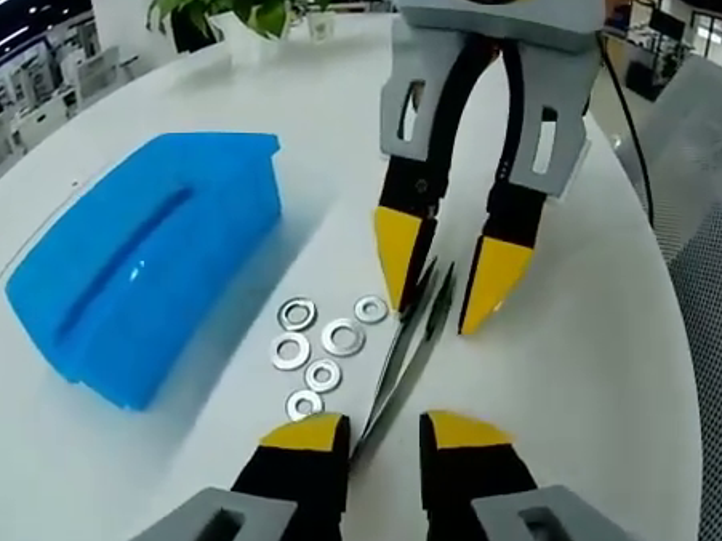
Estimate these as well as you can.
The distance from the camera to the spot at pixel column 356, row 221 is 20.6 centimetres.
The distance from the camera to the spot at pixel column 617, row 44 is 308.6 centimetres.
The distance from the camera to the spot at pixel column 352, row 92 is 37.9 centimetres.
